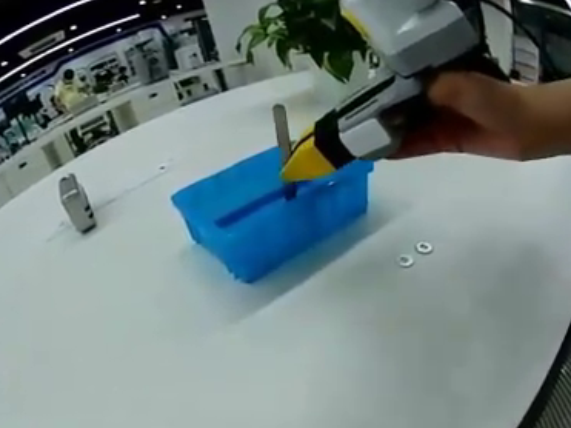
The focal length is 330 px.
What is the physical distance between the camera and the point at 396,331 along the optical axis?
20.6cm

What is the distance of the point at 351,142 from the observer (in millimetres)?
213

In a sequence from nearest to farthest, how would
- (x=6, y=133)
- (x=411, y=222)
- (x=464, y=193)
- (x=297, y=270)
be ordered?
(x=297, y=270) → (x=411, y=222) → (x=464, y=193) → (x=6, y=133)

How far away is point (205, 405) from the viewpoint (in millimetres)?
176

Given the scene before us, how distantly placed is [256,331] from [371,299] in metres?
0.090

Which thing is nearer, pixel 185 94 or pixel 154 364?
pixel 154 364

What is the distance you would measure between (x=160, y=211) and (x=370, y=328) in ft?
1.017

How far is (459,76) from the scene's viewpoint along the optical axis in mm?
171

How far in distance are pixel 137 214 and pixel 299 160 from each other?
274 millimetres

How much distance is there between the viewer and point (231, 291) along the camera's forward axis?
10.31 inches

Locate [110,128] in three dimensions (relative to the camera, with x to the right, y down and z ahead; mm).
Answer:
(-2278, -1291, 3876)

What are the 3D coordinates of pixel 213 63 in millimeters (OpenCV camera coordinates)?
(-592, -1402, 2704)

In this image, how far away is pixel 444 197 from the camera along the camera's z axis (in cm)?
34.1

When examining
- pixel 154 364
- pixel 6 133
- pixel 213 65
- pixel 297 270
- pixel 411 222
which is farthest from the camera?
pixel 6 133

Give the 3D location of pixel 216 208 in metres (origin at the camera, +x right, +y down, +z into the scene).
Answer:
(-0.072, -0.007, 0.340)

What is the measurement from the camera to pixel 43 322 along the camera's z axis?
0.869 feet

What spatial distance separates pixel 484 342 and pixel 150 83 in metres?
3.199

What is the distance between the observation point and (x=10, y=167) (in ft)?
5.684

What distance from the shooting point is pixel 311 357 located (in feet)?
0.649

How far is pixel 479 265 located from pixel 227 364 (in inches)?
8.87

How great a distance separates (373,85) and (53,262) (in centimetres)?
43.7

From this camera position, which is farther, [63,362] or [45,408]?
[63,362]

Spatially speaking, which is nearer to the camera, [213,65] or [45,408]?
[45,408]
